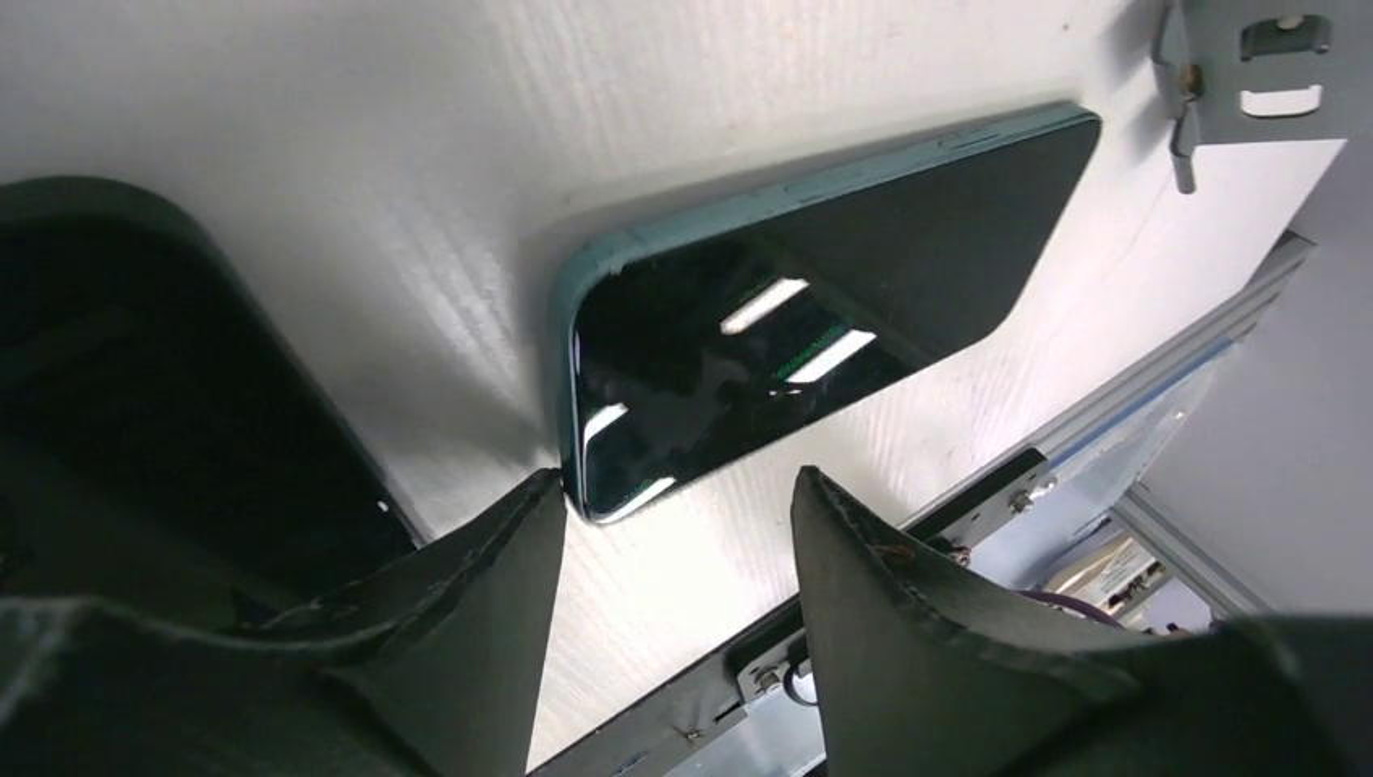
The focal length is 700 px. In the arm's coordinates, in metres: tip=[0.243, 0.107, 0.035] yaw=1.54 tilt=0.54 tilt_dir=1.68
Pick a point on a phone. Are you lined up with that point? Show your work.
Phone: pixel (755, 308)
Going straight down, the gripper lands at: (657, 445)
Error right in the picture ≈ 0.023 m
Error up in the picture ≈ 0.029 m
Picture right, in the arm's axes = (cos(yaw), sin(yaw)) = (cos(1.54), sin(1.54)) = (0.031, 1.000)
Picture up, in the arm's axes = (-sin(yaw), cos(yaw)) = (-1.000, 0.031)
Move = error right × picture right + error up × picture up = 0.023 × (0.031, 1.000) + 0.029 × (-1.000, 0.031) = (-0.028, 0.024) m
New position = tip + move = (0.243, 0.107) + (-0.028, 0.024) = (0.215, 0.131) m
Distance to move = √((-0.028)² + 0.024²) = 0.037 m
Lined up (within 0.02 m)? 0.037 ≥ 0.02, so no
